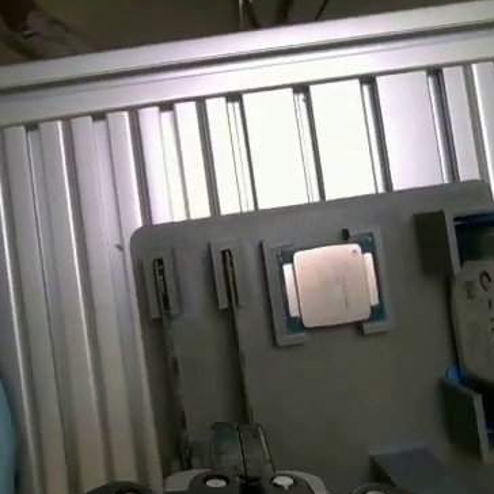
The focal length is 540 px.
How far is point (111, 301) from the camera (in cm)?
31.0
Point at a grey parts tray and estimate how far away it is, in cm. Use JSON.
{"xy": [348, 395], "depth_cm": 29.6}
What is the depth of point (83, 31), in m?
1.13
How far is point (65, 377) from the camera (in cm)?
31.0
